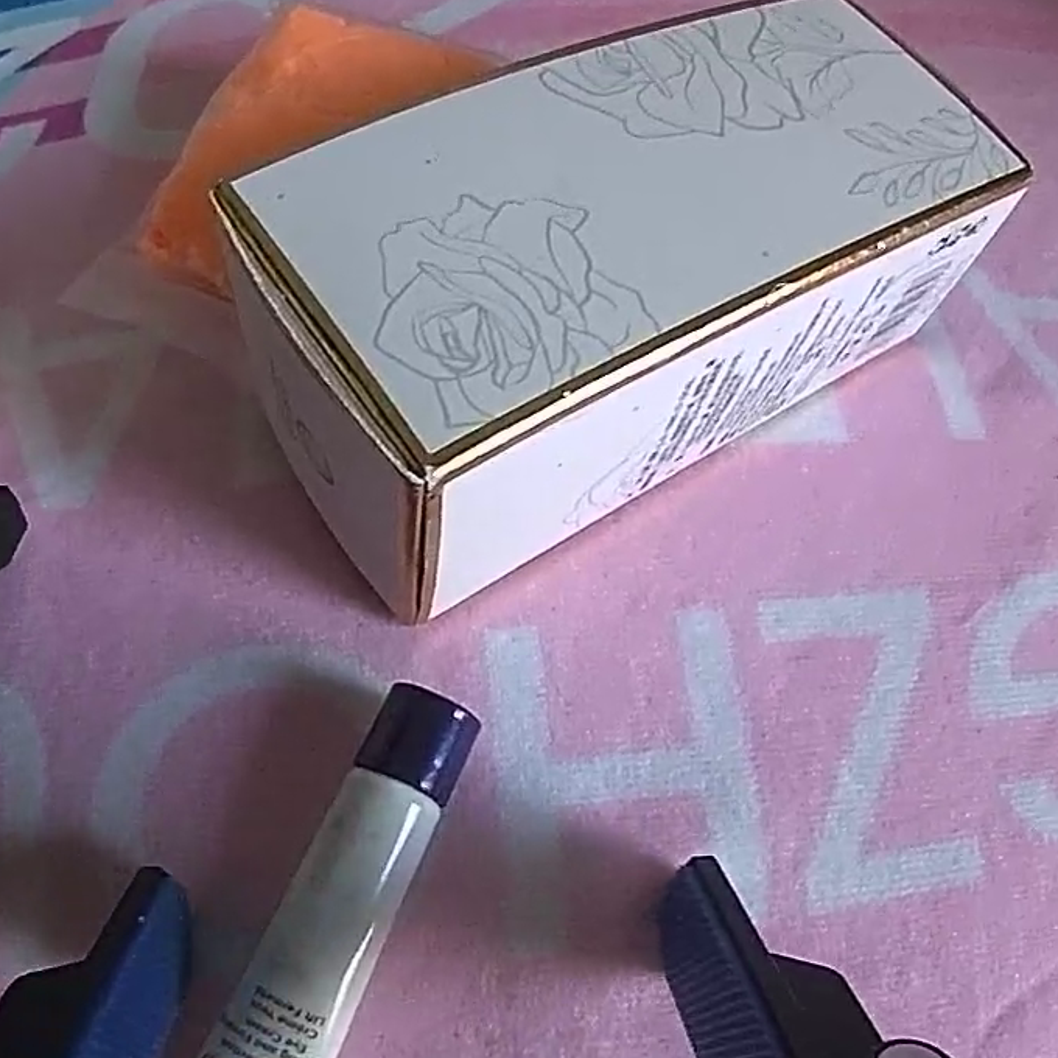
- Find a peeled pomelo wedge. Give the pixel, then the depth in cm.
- Peeled pomelo wedge not visible.
